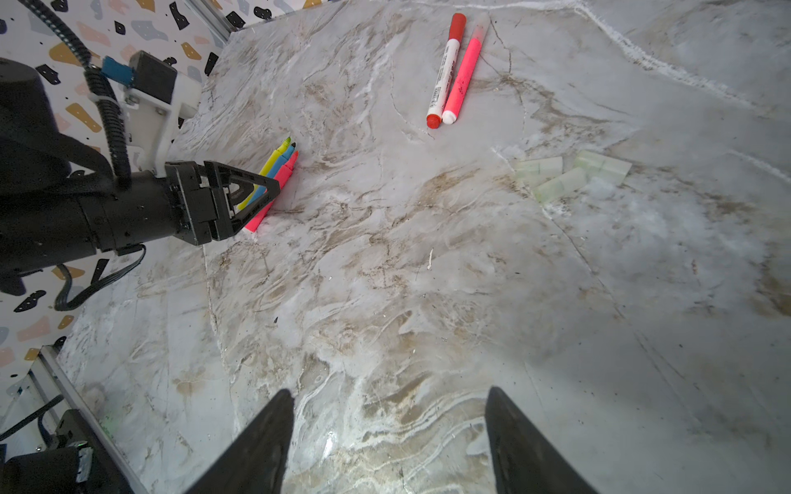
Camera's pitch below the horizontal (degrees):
59
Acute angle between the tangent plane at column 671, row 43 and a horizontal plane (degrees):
0
